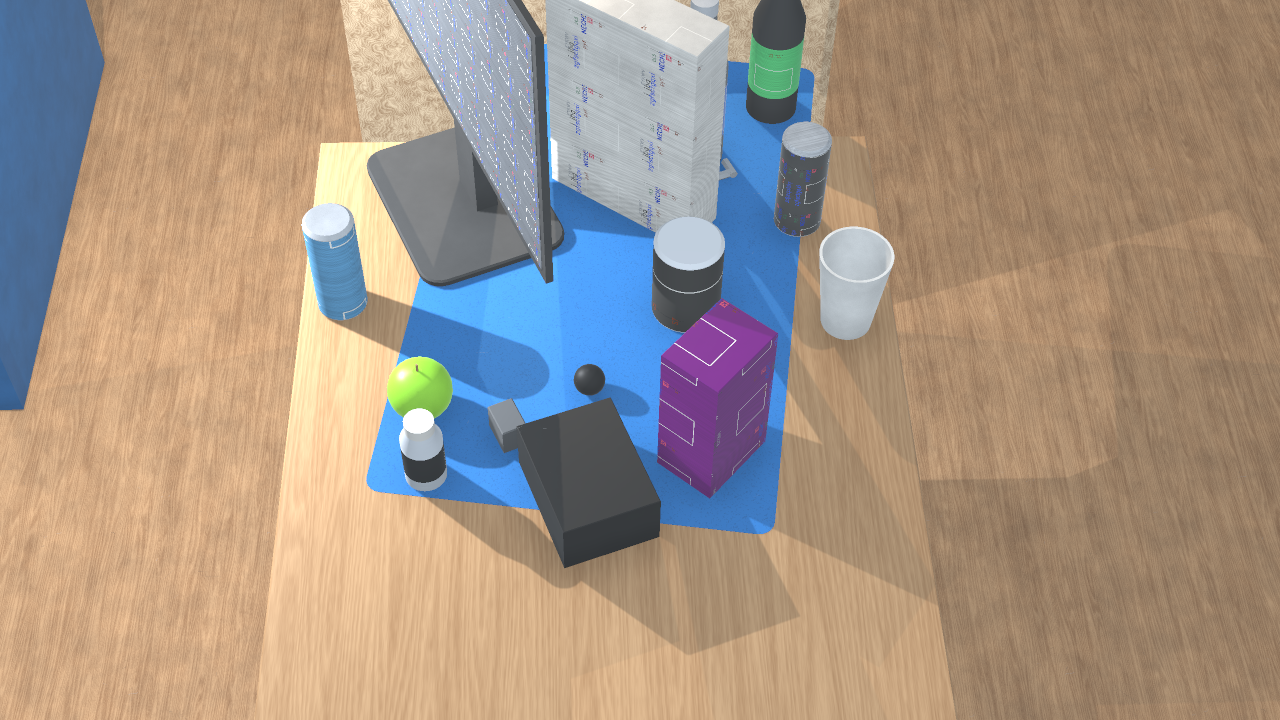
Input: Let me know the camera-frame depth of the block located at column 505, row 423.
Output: 5.7 feet
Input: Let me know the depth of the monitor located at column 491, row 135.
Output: 5.6 feet
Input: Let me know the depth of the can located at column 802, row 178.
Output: 6.1 feet
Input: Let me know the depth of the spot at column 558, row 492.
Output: 5.4 feet
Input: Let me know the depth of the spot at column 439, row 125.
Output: 8.1 feet
